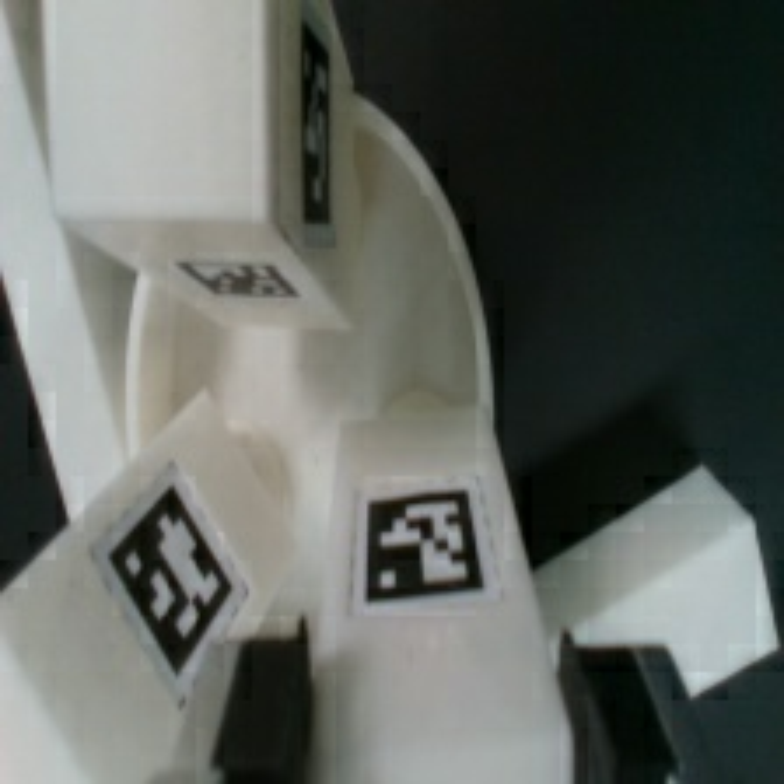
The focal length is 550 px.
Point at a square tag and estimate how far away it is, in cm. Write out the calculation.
Pixel: (176, 586)
Edge pixels: (127, 611), (226, 552)
Size in pixels = √((226 - 127)² + (611 - 552)²) = 115 px
Real size ≈ 2.4 cm
Distance from the camera = focal length × real size / size in pixels = 550 × 2.4 / 115 = 11.5 cm
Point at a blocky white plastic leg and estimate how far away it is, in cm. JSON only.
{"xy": [684, 572], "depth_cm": 13.8}
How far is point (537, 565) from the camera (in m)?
0.175
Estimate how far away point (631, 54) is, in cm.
15.8
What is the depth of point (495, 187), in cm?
16.6
